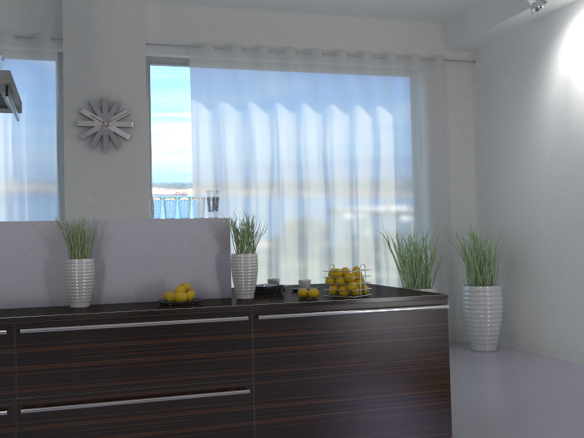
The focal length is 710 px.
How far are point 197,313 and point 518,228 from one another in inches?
182

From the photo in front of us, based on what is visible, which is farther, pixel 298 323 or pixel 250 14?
pixel 250 14

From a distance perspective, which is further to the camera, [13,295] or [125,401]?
[13,295]

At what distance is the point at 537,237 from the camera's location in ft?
22.5

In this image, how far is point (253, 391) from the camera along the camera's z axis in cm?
352

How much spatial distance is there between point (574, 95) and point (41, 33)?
191 inches

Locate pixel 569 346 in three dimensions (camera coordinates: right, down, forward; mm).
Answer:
(2506, 1146, 6456)

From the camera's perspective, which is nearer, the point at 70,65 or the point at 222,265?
the point at 222,265

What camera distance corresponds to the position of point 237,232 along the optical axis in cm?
388

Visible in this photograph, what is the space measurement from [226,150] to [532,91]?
303cm

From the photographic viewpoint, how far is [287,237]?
23.5ft

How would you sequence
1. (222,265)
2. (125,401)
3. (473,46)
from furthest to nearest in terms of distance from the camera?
(473,46), (222,265), (125,401)

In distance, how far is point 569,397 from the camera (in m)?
5.08

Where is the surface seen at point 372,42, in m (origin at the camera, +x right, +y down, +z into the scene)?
(0.86, -1.89, 7.59)

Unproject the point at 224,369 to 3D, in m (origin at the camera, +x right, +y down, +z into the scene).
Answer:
(-0.33, 0.73, 3.48)

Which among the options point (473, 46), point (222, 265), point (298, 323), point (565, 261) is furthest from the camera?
point (473, 46)

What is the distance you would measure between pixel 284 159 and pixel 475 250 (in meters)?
2.13

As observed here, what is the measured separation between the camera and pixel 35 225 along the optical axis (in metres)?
3.69

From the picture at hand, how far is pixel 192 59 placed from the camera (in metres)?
6.97

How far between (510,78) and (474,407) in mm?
3729

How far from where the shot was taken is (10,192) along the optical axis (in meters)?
6.38

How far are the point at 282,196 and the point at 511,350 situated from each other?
2.76 meters

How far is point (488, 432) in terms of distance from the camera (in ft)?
13.9
